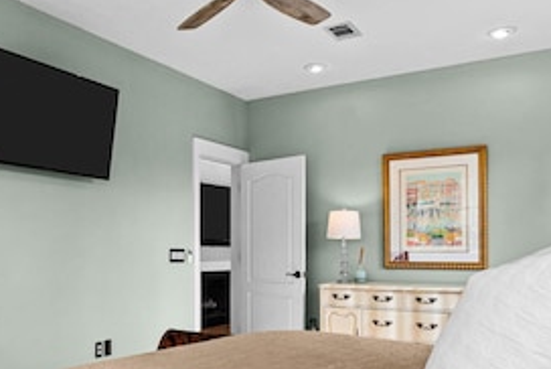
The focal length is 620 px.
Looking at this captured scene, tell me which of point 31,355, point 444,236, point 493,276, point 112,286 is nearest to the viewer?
point 493,276

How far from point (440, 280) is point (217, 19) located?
8.89 feet

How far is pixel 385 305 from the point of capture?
15.9ft

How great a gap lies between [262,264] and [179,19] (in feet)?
7.75

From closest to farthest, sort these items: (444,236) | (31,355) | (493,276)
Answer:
(493,276)
(31,355)
(444,236)

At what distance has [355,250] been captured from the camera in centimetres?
552

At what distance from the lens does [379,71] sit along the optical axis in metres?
5.42

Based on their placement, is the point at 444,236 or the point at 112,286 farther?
the point at 444,236

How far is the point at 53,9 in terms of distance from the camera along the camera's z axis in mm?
3851

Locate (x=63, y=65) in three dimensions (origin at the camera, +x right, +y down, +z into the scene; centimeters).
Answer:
(-139, -76, 402)

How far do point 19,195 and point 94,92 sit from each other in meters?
0.85

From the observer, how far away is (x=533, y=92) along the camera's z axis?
503 centimetres

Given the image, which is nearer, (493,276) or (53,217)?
(493,276)

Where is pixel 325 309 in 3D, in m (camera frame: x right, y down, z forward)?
(0.39, 1.03, 5.08)

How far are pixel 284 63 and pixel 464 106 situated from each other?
1461mm

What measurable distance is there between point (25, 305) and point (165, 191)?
1.64 meters

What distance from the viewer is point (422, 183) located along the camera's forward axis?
5.32m

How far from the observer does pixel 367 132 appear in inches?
220

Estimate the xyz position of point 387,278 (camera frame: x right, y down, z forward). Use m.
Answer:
(0.92, 0.81, 5.32)

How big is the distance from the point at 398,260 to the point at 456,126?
1.16 metres

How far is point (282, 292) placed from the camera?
5.43 m

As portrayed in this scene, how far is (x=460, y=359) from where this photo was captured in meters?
1.20

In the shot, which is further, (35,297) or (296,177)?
(296,177)
